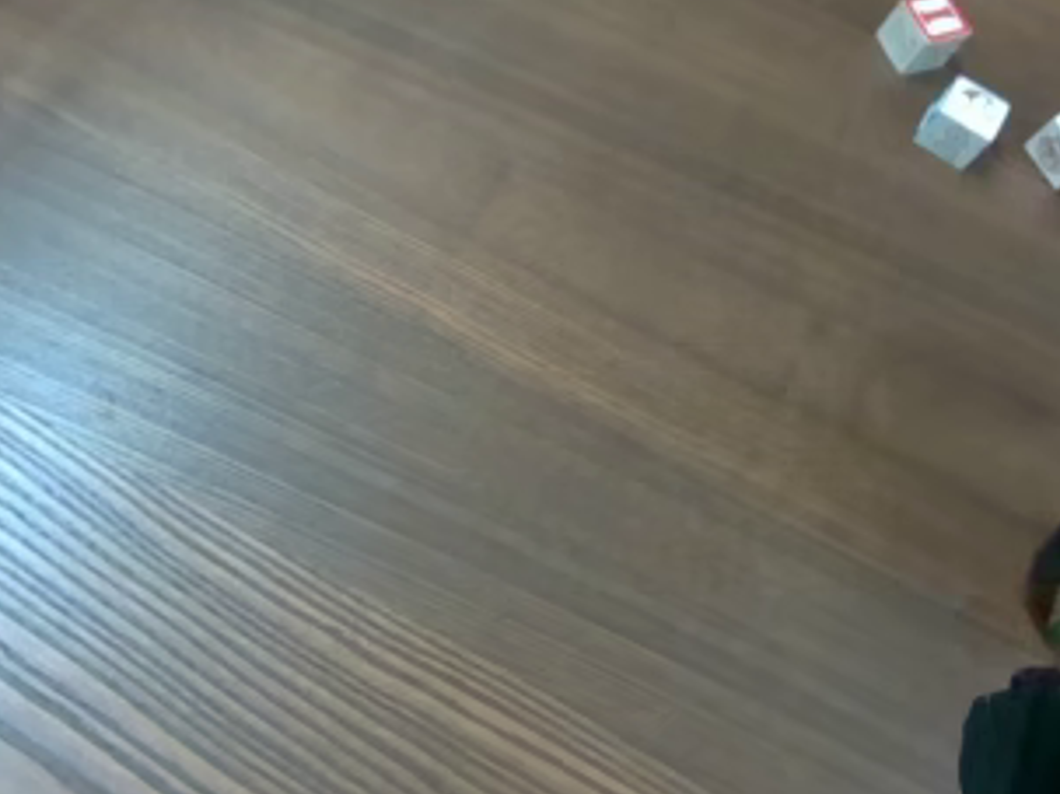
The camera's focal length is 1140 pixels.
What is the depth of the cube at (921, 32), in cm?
57.0
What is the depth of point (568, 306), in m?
0.534
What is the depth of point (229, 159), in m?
0.541
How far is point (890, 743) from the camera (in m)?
0.471
